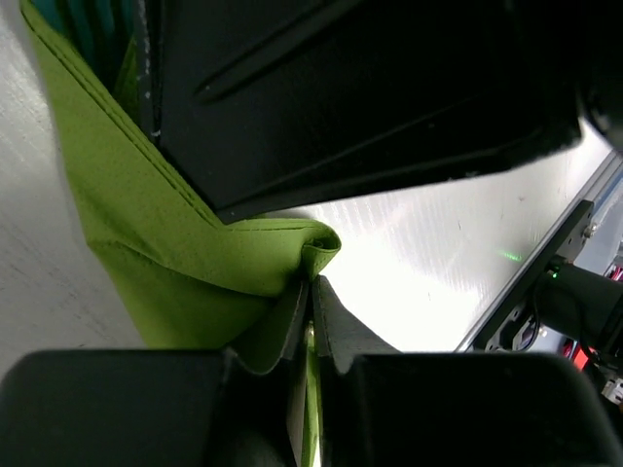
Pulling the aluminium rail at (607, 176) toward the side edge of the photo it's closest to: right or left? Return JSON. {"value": "right"}
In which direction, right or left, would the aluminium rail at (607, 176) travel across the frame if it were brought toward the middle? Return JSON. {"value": "left"}
